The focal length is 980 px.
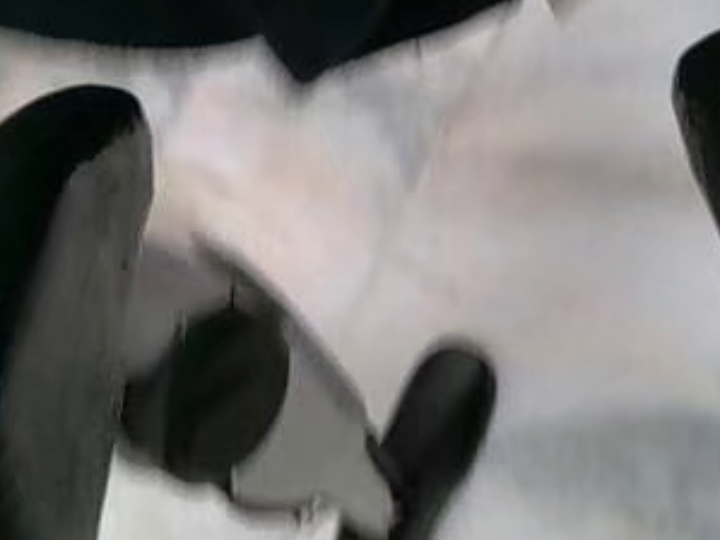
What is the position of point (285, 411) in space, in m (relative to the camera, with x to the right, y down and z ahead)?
(-0.035, 0.064, 0.464)

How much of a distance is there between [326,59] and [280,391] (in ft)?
1.060

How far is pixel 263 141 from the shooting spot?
2.758ft

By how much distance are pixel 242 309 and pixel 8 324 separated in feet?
1.171

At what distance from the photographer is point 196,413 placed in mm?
405

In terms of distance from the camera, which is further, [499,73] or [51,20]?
[499,73]

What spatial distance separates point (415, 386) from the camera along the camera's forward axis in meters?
0.706

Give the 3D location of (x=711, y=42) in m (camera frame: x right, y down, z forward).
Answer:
(0.035, -0.022, 0.095)

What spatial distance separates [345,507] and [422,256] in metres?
0.203

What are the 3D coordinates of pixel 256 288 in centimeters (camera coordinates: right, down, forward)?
(-4.6, 0.7, 43.7)

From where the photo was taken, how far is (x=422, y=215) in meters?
0.762

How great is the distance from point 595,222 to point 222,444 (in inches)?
14.87

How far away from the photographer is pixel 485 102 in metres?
0.768

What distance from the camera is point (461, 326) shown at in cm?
72.5

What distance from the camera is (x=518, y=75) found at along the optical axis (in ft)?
2.505

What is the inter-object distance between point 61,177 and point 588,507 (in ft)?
2.075

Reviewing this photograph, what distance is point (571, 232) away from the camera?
71.3 centimetres

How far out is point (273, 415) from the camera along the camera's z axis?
1.478 ft

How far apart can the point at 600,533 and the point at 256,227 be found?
352 millimetres
